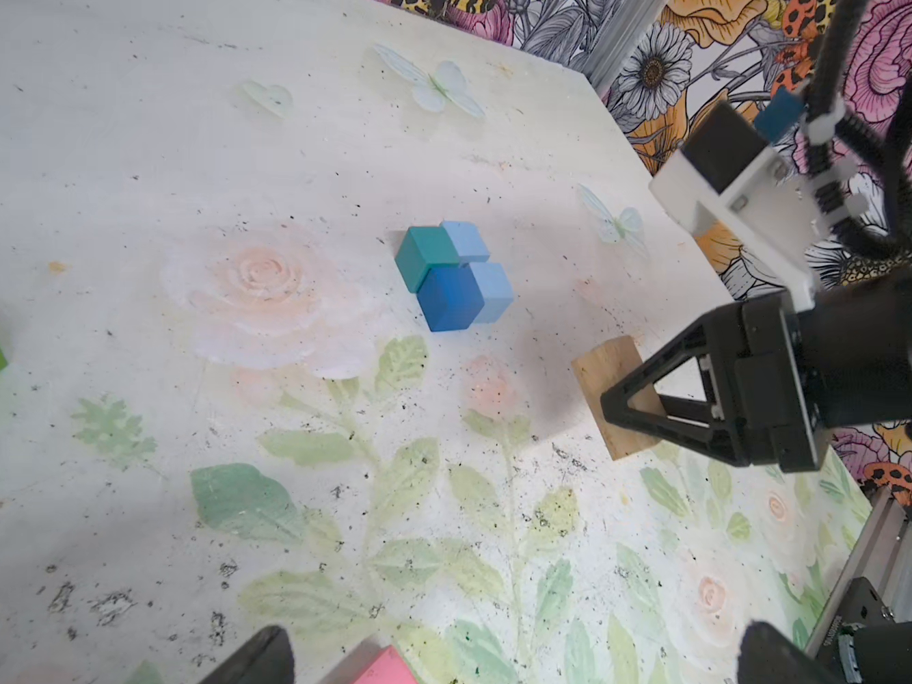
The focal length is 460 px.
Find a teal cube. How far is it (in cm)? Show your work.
Position in the image: (428, 250)
Edges: (399, 269), (448, 237)
Size in pixels = sqrt((448 - 399)^2 + (269 - 237)^2) = 59 px
Real size: about 4.0 cm
Distance from the camera = focal length * real size / size in pixels = 460 * 4.0 / 59 = 31.2 cm
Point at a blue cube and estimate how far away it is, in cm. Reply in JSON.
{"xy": [491, 279], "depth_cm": 33.1}
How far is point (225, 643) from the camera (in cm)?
18.8
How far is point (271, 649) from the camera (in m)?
0.088
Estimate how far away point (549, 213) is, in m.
0.476
